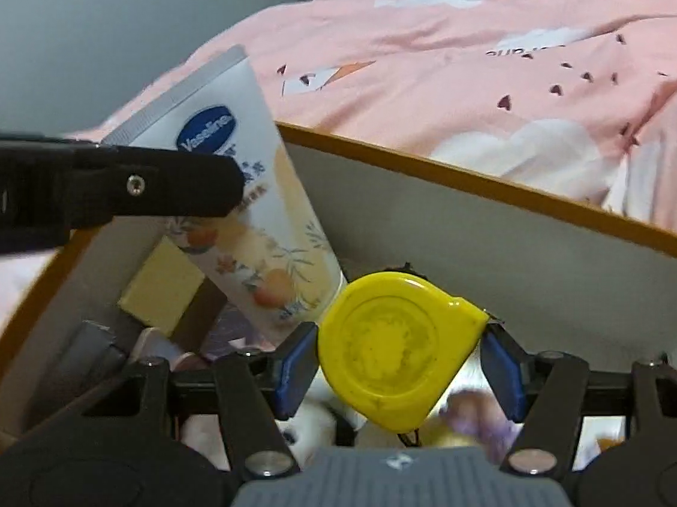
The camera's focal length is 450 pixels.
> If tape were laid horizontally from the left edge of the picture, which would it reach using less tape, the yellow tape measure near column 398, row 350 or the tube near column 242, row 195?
The tube
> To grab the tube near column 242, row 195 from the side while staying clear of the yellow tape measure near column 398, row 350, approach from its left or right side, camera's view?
Left
